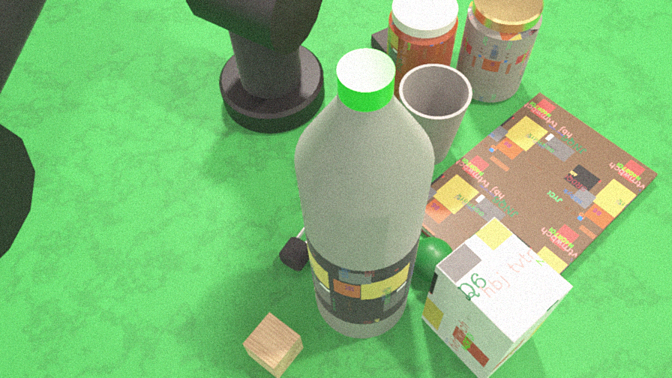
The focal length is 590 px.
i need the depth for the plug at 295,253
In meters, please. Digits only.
0.563

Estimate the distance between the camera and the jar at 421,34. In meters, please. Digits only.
0.591

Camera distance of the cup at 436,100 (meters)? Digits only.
0.624

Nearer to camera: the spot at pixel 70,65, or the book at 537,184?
book at 537,184

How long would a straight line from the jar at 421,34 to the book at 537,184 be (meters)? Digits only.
0.196

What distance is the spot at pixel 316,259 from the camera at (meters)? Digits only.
0.438

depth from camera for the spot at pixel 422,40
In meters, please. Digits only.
0.598

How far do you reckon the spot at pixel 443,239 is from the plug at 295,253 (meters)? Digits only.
0.147

